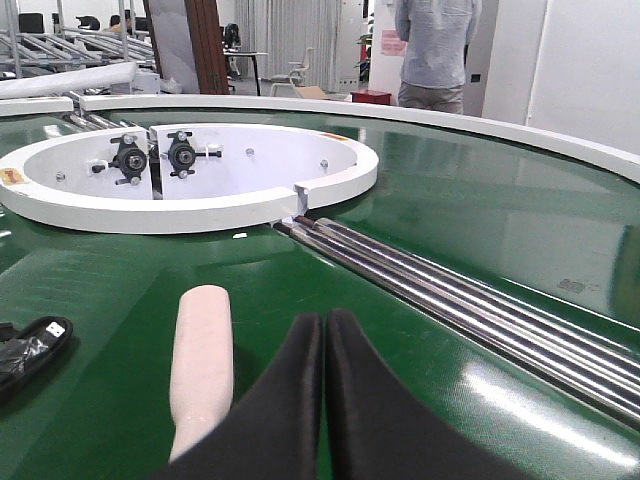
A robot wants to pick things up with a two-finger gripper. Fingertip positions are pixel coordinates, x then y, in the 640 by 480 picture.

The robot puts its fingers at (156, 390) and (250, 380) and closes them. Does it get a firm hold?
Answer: Yes

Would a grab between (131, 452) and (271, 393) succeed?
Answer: Yes

